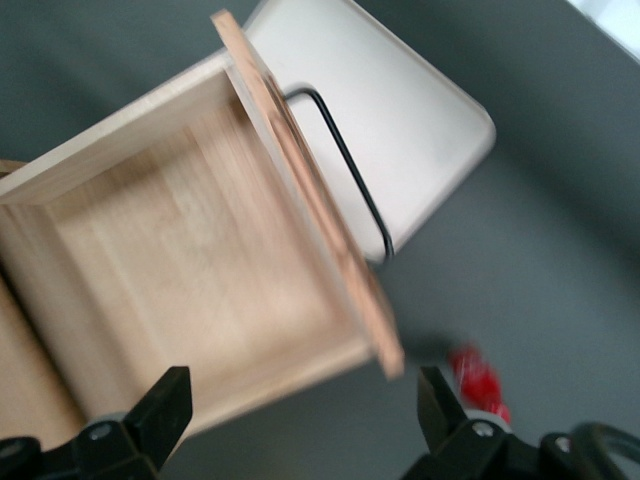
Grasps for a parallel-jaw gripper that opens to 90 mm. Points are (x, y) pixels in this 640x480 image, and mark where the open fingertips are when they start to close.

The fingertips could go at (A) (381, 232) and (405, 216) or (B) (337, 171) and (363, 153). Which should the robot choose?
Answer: B

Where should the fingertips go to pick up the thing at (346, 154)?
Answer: [[345, 177], [364, 165]]

